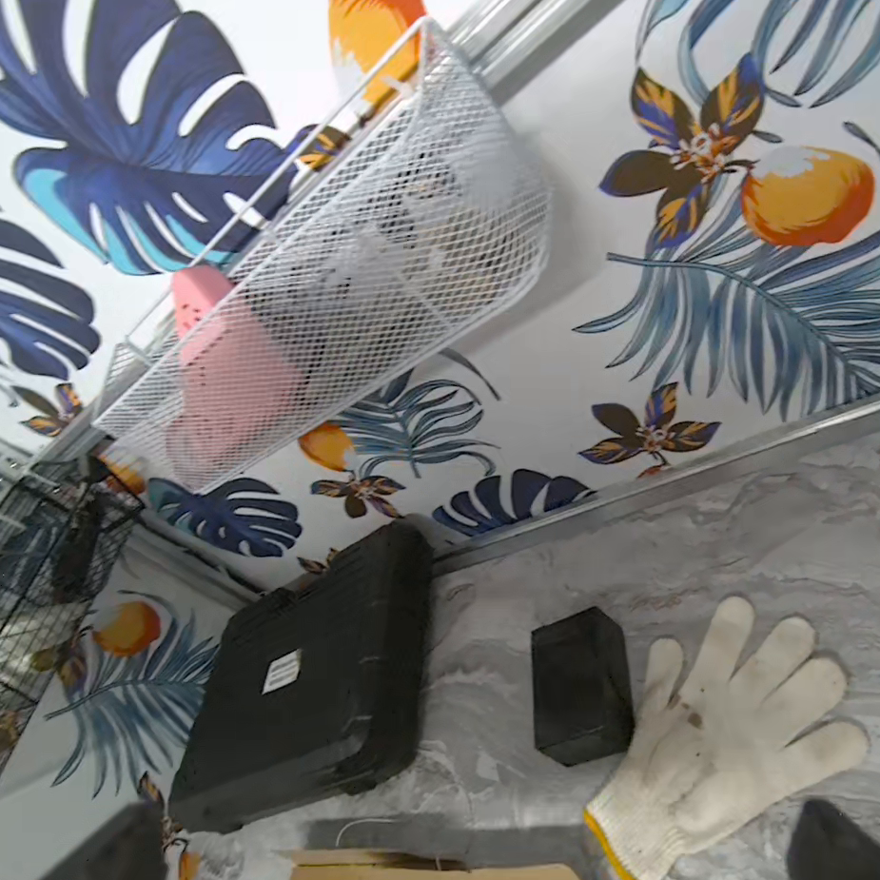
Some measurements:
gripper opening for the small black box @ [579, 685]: 3.2 inches
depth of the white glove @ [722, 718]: 18.4 inches
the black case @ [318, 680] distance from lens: 28.0 inches
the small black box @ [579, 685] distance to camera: 20.4 inches
